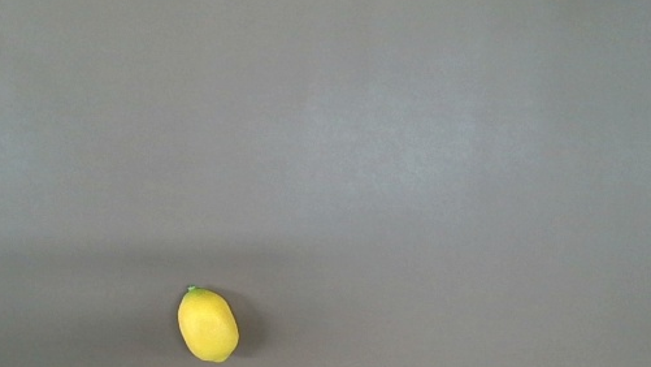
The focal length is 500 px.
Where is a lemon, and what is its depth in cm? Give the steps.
Location: (208, 324)
Edge pixels: (192, 287), (222, 361)
Size in pixels = √((222 - 192)² + (361 - 287)²) = 80 px
Physical size ≈ 9.0 cm
Depth = focal length × physical size / size in pixels = 500 × 9.0 / 80 = 56.2 cm
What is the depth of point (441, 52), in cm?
57.0
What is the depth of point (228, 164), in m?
0.590
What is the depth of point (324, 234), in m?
0.599
